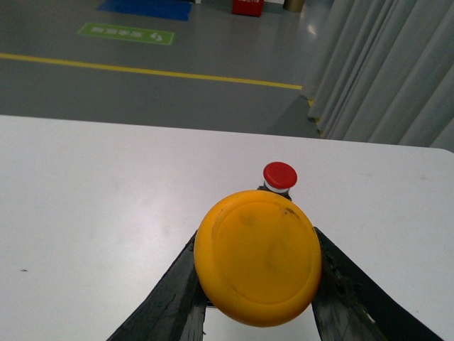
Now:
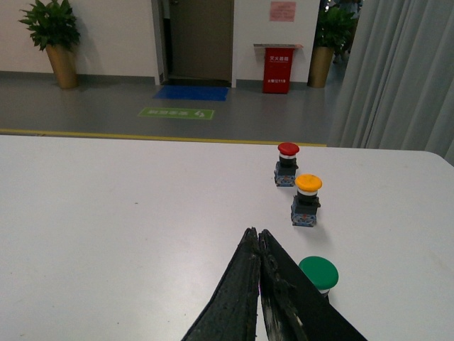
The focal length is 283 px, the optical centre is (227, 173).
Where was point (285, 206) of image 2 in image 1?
hidden
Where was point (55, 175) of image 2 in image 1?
out of view
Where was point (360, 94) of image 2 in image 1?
[347, 33]
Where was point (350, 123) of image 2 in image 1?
[331, 68]
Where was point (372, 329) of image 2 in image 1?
out of view
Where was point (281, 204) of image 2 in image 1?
hidden
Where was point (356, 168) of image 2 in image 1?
[362, 180]
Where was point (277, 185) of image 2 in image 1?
hidden
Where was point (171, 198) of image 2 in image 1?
[88, 255]
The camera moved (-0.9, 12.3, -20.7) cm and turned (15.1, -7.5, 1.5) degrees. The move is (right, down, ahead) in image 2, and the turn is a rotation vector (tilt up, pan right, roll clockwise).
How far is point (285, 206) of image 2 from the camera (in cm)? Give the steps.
Match in image 1: hidden, so can't triangulate
Estimated depth ~ 47.3 cm
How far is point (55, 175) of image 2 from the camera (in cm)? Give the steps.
Match in image 1: out of view, so can't triangulate
Estimated depth ~ 54.5 cm
